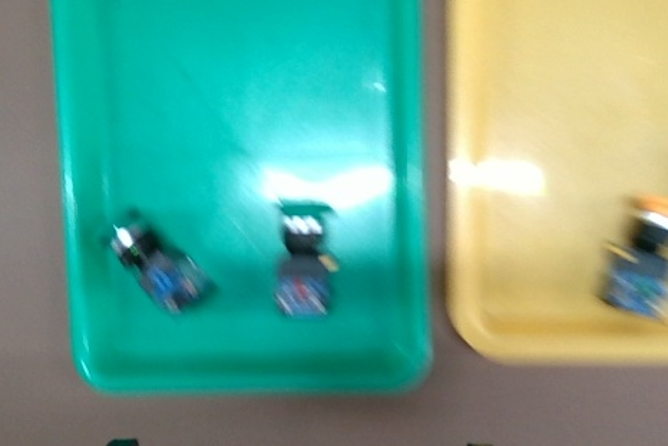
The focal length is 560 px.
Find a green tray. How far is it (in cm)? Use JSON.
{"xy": [241, 39], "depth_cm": 39.6}
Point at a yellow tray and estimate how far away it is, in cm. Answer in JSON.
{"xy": [599, 39], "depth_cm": 38.0}
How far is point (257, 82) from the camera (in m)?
0.397
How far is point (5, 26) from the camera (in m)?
0.406
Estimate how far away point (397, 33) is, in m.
0.380
